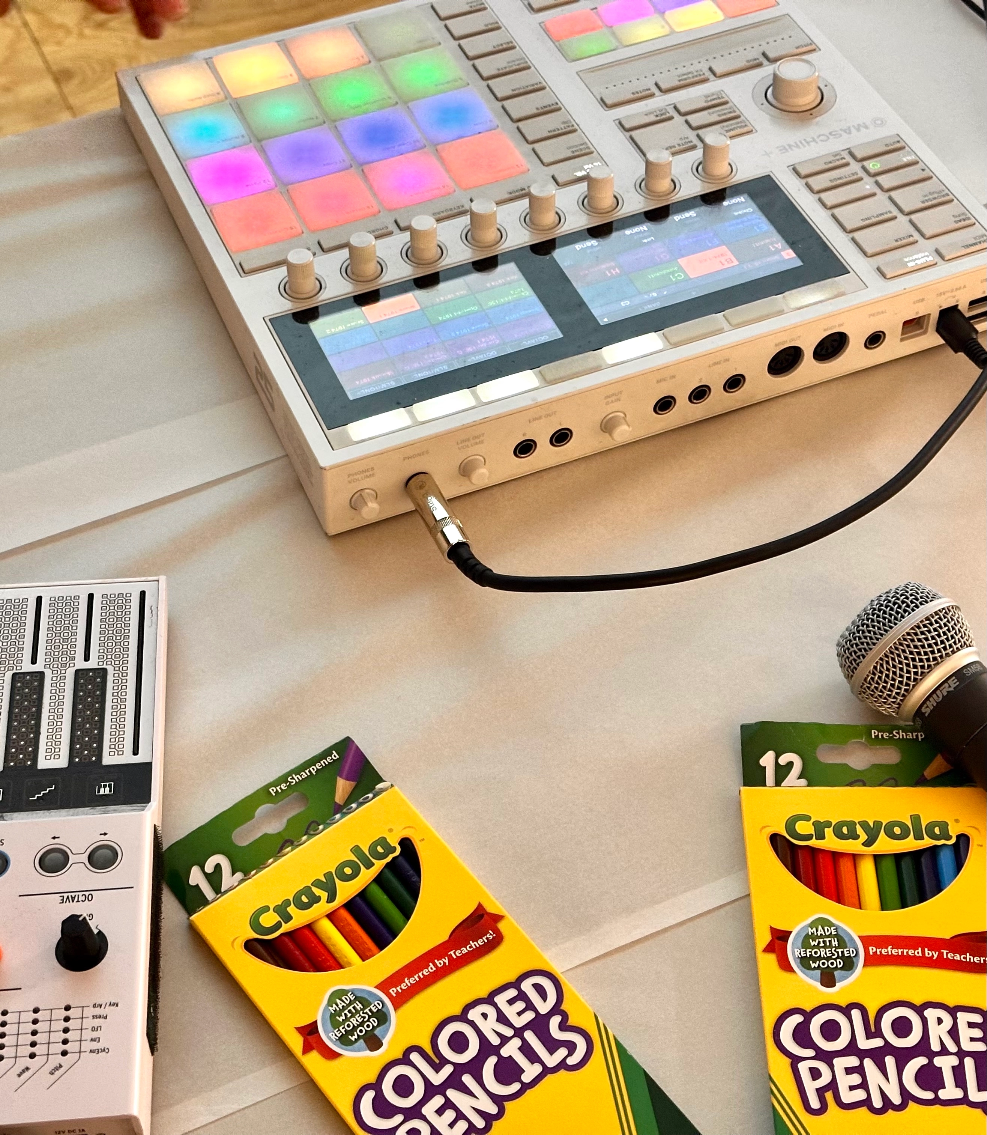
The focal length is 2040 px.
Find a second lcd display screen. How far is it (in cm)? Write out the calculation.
Location: (675, 259)
Opposite edges: (571, 282), (780, 236)
Size in pixels = √((780 − 571)² + (282 − 236)²) = 214 px
True size ≈ 9.1 cm
Depth = focal length × true size ÷ size in pixels = 2040 × 9.1 ÷ 214 = 86.7 cm
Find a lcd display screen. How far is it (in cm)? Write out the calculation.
Location: (433, 329)
Opposite edges: (325, 354), (543, 304)
Size in pixels = √((543 − 325)² + (354 − 304)²) = 224 px
True size ≈ 9.2 cm
Depth = focal length × true size ÷ size in pixels = 2040 × 9.2 ÷ 224 = 83.8 cm
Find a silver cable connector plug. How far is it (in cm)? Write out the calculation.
Location: (434, 512)
Opposite edges: (414, 474), (454, 544)
Size in pixels = √((454 − 414)² + (544 − 474)²) = 81 px
True size ≈ 3.2 cm
Depth = focal length × true size ÷ size in pixels = 2040 × 3.2 ÷ 81 = 80.6 cm
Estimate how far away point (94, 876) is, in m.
0.711
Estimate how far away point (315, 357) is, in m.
0.832
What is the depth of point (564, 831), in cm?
76.2
